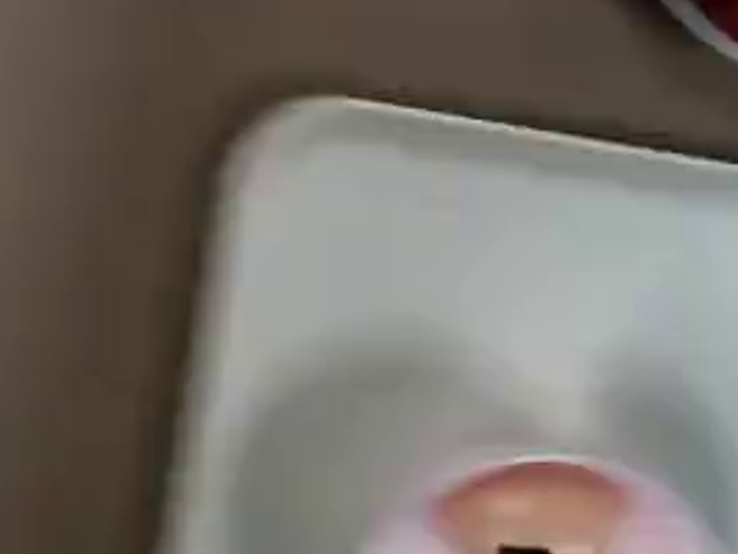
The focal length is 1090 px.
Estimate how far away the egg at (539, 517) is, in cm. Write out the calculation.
Physical size ~ 6.3 cm
Edge pixels: (433, 511), (625, 522)
Size in the image = sqrt((625 - 433)**2 + (522 - 511)**2) = 192 px
Distance = focal length * physical size / size in the image = 1090 * 6.3 / 192 = 35.8 cm
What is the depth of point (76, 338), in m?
0.347
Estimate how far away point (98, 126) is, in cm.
34.0
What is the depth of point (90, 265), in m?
0.345
